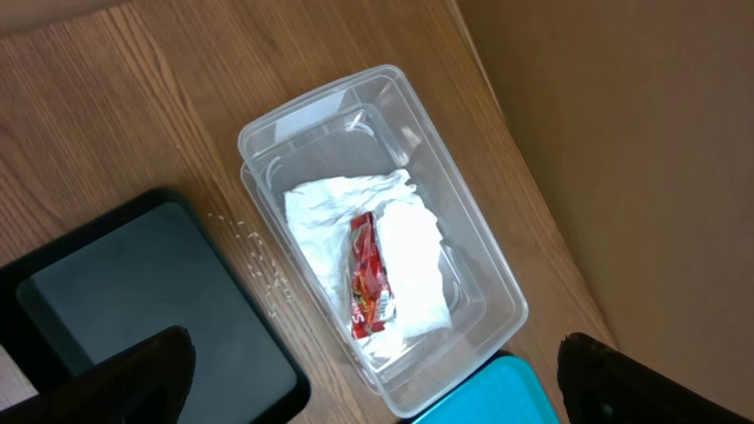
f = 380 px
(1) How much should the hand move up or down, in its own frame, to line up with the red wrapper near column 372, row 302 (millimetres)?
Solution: down: 195 mm
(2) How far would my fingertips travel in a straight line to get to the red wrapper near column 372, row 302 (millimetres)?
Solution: approximately 322 mm
